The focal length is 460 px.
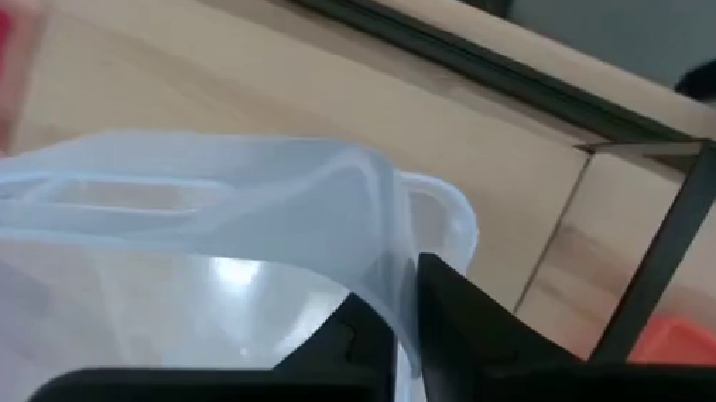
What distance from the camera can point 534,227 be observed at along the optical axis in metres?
0.296

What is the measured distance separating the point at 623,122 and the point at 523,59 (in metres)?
0.074

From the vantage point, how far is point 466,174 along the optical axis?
29.5 cm

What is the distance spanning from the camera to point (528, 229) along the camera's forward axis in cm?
29.6

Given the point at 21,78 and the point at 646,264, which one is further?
the point at 21,78

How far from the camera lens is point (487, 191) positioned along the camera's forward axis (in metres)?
0.294

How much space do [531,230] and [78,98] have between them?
34.6 centimetres

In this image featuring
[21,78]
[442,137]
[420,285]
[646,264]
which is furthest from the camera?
[21,78]

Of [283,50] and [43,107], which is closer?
[283,50]

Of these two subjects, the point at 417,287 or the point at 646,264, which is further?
the point at 646,264

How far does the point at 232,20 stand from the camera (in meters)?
0.311

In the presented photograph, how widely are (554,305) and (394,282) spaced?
0.273 m

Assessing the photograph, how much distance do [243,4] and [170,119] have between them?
0.097 meters

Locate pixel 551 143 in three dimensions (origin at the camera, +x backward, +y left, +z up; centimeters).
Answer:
(-28.6, -12.2, 3.6)

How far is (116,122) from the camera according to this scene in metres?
0.342

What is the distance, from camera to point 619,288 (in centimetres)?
31.0

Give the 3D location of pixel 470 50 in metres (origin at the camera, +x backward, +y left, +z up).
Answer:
(-0.296, -0.074, 0.099)

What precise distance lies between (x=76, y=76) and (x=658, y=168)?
0.422m

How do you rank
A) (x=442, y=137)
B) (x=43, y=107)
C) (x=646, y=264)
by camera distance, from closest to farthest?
1. (x=646, y=264)
2. (x=442, y=137)
3. (x=43, y=107)

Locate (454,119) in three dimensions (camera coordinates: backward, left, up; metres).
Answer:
(-0.292, -0.062, 0.053)

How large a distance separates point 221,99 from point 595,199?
267mm

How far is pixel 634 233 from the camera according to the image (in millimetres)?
304

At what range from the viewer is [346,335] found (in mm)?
66
